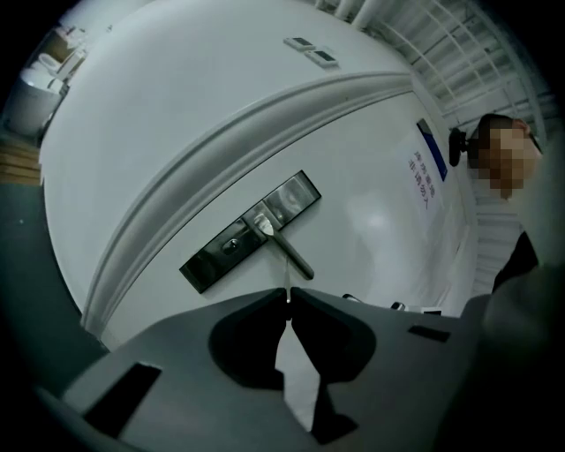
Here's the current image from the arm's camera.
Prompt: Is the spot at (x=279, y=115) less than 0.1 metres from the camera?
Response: No.

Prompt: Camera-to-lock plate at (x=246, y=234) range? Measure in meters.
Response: 0.249

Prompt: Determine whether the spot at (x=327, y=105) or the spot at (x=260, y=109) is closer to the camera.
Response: spot at (x=260, y=109)

